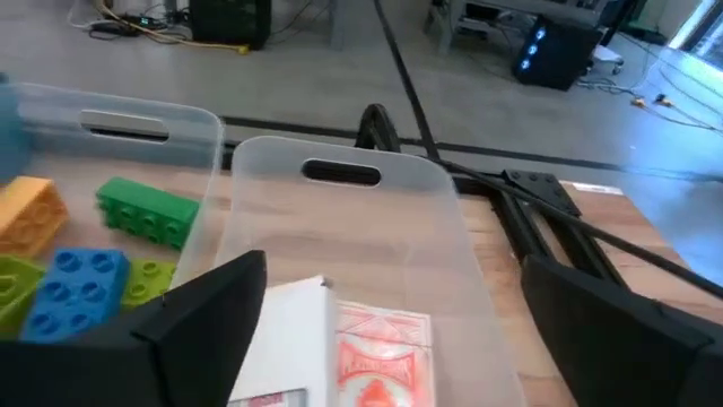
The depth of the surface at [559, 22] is 2822 mm.
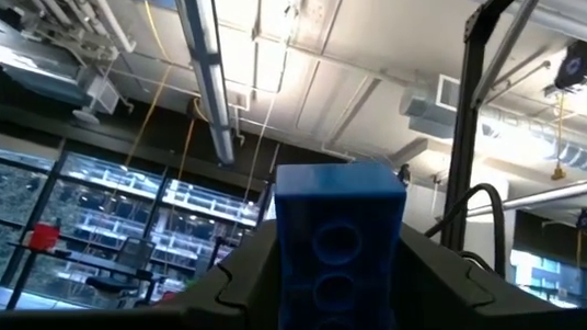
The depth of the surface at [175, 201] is 4783 mm.
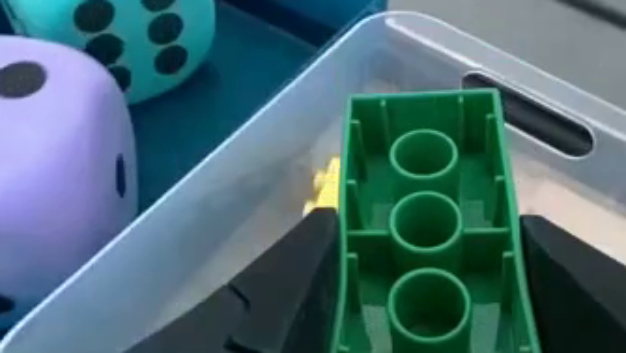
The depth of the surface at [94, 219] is 204 mm.
